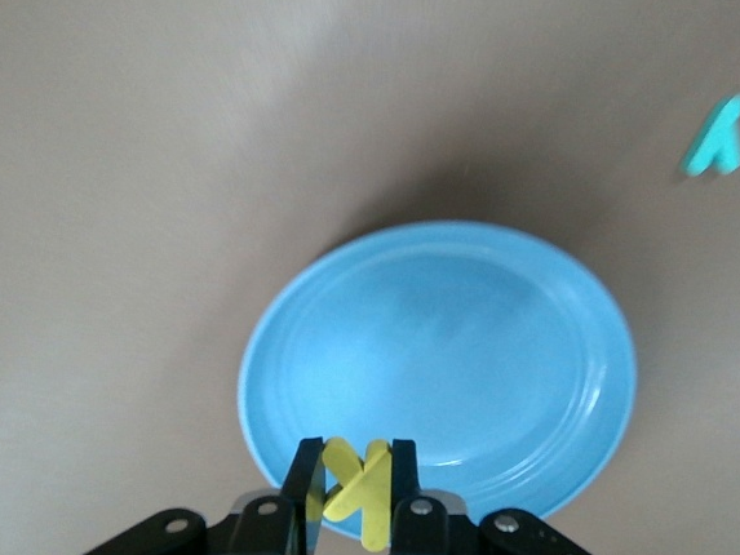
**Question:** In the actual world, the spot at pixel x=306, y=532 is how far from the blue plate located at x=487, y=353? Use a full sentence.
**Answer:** As the crow flies, the spot at pixel x=306, y=532 to the blue plate located at x=487, y=353 is 154 millimeters.

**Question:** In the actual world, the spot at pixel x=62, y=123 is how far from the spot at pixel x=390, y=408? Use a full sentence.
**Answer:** As the crow flies, the spot at pixel x=62, y=123 to the spot at pixel x=390, y=408 is 208 millimeters.

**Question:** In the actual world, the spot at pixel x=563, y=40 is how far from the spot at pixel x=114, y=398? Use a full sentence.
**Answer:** As the crow flies, the spot at pixel x=563, y=40 to the spot at pixel x=114, y=398 is 287 millimeters.

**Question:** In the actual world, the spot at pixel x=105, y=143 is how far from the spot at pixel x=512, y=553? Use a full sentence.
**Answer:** As the crow flies, the spot at pixel x=105, y=143 to the spot at pixel x=512, y=553 is 227 millimeters.

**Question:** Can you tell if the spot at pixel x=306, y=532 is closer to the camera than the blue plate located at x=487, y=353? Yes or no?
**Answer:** yes

